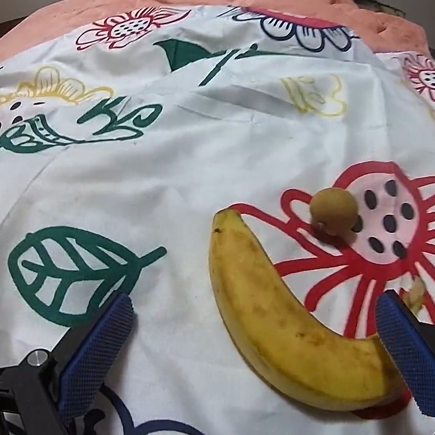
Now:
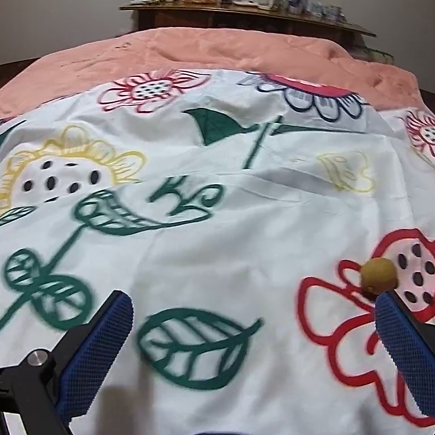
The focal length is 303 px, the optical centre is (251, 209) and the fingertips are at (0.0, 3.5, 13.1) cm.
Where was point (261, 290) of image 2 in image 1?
[173, 215]
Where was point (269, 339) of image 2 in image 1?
[170, 274]
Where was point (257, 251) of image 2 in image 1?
[181, 172]
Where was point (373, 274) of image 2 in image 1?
[324, 205]
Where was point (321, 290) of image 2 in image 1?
[254, 221]
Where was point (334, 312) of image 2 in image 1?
[267, 249]
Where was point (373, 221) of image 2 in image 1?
[338, 149]
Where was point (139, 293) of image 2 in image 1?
[22, 209]
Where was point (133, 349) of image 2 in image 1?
[5, 270]
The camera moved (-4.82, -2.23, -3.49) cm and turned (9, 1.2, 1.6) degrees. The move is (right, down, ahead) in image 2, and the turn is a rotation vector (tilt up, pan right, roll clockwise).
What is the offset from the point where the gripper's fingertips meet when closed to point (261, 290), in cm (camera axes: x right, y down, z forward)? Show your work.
In image 1: (173, 215)
Lens distortion: small
Corrected for the turn = (173, 215) rotated by (-9, -1.2, -1.6) degrees = (166, 266)
Parallax in x = 166 − 261 = -95 px
Pixels from centre = 166 − 251 = -85 px
Depth = (focal length × move right − pixels from centre × move ahead) ÷ parallax = (303 × (-4.82) − (-85) × (-3.49)) ÷ (-95) = (-1460.46 − 296.65) ÷ (-95) = -1757.11 ÷ (-95) = 18.5 cm
Right of the camera ≈ 0.6 cm
Down from the camera ≈ 5.1 cm
From the fingertips = (right, down, depth) − fingertips = (0.6, 5.1, 18.5) − (0.0, 3.5, 13.1) = (0.6, 1.6, 5.4) cm
Between the fingers? no
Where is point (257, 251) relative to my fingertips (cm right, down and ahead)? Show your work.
In image 1: (181, 172)
Lens distortion: small
Corrected for the turn = (181, 172) rotated by (-9, -1.2, -1.6) degrees = (174, 222)
Parallax in x = 174 − 257 = -83 px
Pixels from centre = 174 − 251 = -77 px
Depth = (focal length × move right − pixels from centre × move ahead) ÷ parallax = (303 × (-4.82) − (-77) × (-3.49)) ÷ (-83) = (-1460.46 − 268.73) ÷ (-83) = -1729.19 ÷ (-83) = 20.8 cm
Right of the camera = (x − centre x) × depth ÷ focal length = (257 − 251) × 20.8 ÷ 303 = 0.4 cm
Down from the camera = (y − centre y) × depth ÷ focal length = (251 − 209) × 20.8 ÷ 303 = 2.9 cm
From the fingertips = (right, down, depth) − fingertips = (0.4, 2.9, 20.8) − (0.0, 3.5, 13.1) = (0.4, -0.6, 7.7) cm
Between the fingers? no
